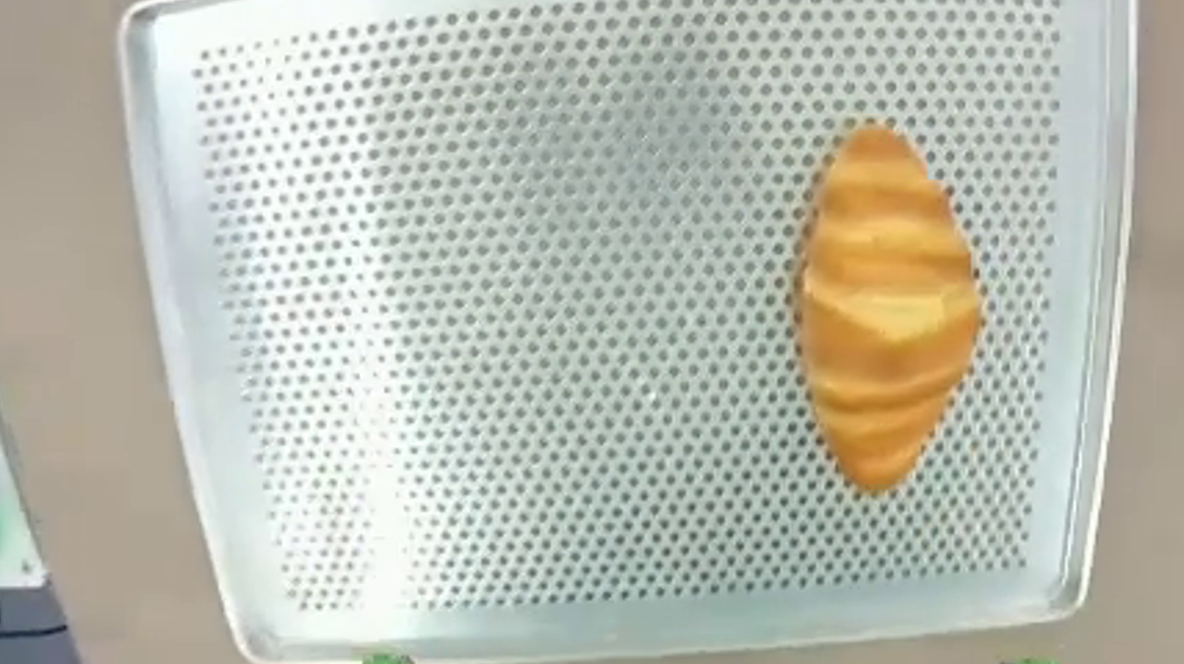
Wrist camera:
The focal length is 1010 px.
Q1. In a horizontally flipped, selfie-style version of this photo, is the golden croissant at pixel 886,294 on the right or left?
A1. left

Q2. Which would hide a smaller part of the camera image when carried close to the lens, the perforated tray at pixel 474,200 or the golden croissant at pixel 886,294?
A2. the golden croissant

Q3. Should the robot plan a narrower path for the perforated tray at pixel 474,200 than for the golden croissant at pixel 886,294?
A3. no

